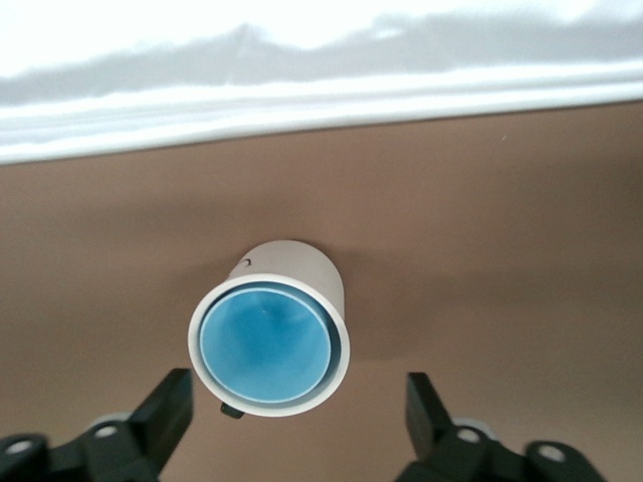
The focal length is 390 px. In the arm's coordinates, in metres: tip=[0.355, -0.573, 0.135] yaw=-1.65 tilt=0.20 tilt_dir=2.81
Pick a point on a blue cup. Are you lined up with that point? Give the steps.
Blue cup: pixel (264, 338)
Spot straight below the gripper: (310, 333)
Error right in the image ≈ -0.027 m
Error up in the image ≈ -0.006 m
Image right, in the arm's axes = (cos(yaw), sin(yaw)) = (cos(-1.65), sin(-1.65)) = (-0.079, -0.997)
Image up, in the arm's axes = (-sin(yaw), cos(yaw)) = (0.997, -0.079)
Move = error right × image right + error up × image up = -0.027 × (-0.079, -0.997) + (-0.006) × (0.997, -0.079) = (-0.004, 0.027) m
Goal = tip + move = (0.355, -0.573) + (-0.004, 0.027) = (0.351, -0.546) m
Length of the move = √((-0.004)² + 0.027²) = 0.027 m
Lined up (within 0.02 m)? 0.027 ≥ 0.02, so no
